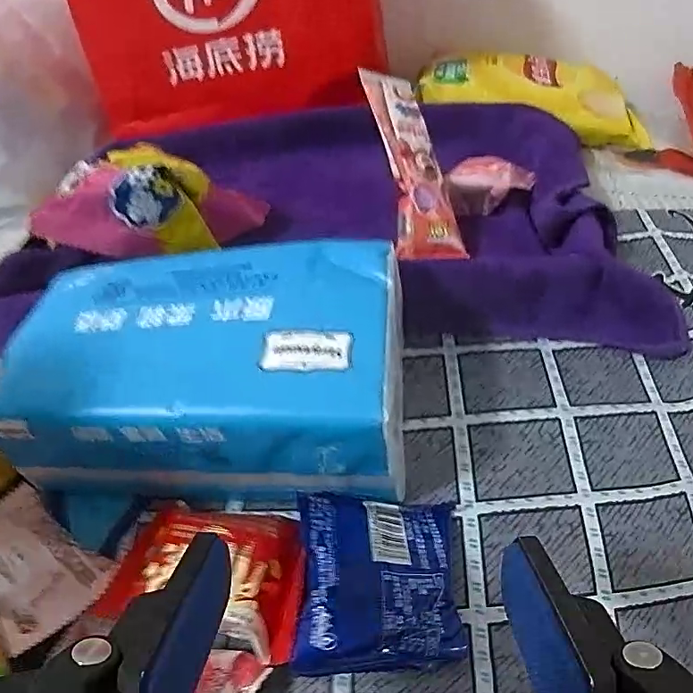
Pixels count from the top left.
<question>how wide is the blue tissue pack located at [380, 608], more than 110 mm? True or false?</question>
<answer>False.</answer>
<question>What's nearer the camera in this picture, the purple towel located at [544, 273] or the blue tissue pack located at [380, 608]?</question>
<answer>blue tissue pack</answer>
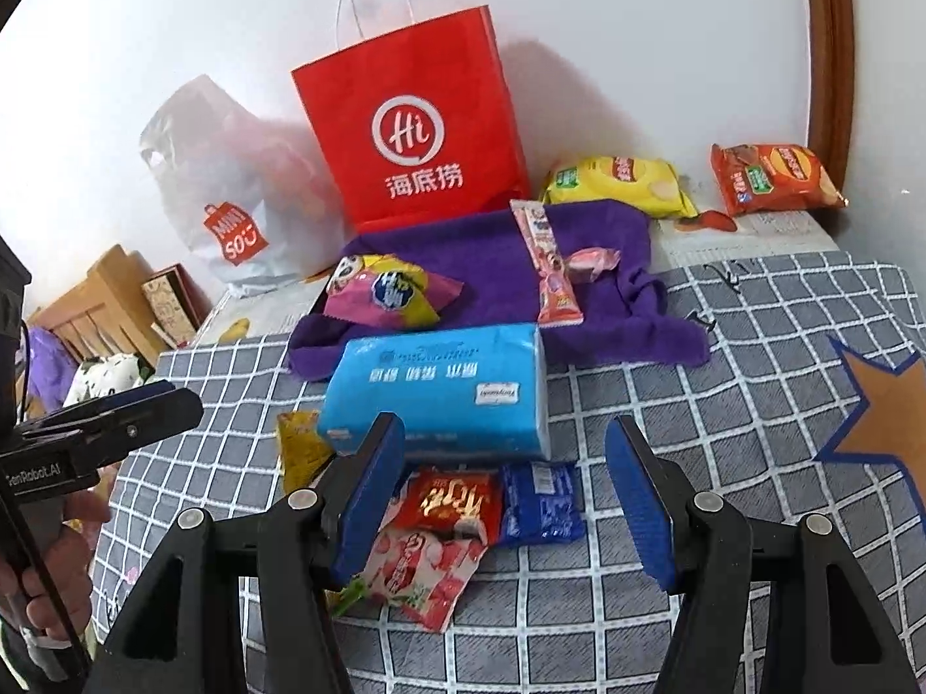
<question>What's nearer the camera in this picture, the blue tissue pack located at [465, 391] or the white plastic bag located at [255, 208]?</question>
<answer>blue tissue pack</answer>
